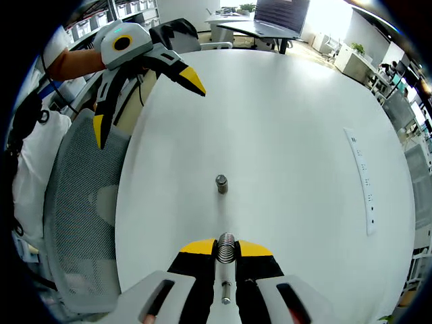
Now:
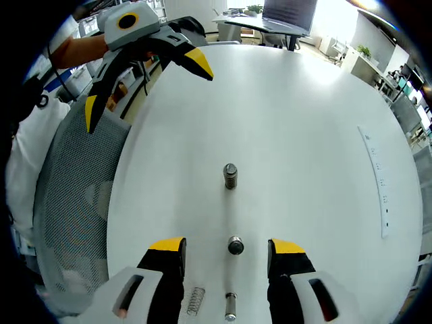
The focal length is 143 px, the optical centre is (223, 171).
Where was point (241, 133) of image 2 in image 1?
[232, 142]
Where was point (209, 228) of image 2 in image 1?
[206, 228]
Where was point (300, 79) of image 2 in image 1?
[289, 84]
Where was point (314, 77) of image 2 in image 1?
[304, 80]
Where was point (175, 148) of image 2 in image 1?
[174, 158]
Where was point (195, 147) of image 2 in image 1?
[191, 157]
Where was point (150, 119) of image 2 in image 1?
[148, 129]
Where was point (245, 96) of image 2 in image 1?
[236, 105]
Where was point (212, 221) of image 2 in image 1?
[209, 222]
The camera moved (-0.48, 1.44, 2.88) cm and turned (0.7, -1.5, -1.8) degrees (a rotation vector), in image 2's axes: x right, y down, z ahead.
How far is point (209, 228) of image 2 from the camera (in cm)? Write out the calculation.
In image 1: (206, 228)
Lens distortion: small
Corrected for the turn = (206, 228) rotated by (-0.7, 1.5, 1.8) degrees = (208, 229)
Shift in x = 208 - 209 = -1 px, too small to triangulate
Depth by eye: about 17.8 cm
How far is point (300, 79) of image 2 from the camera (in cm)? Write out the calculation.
In image 1: (289, 84)
Lens distortion: too large to triangulate
Depth by eye: about 29.8 cm
